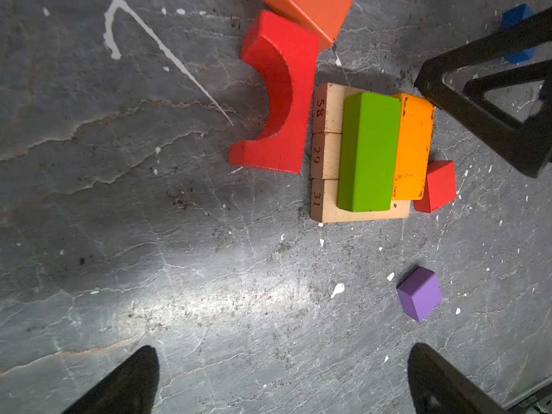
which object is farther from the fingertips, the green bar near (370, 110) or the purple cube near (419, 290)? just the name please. the purple cube
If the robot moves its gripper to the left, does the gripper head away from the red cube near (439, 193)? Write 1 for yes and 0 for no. 1
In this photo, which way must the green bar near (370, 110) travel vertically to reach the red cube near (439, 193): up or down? down
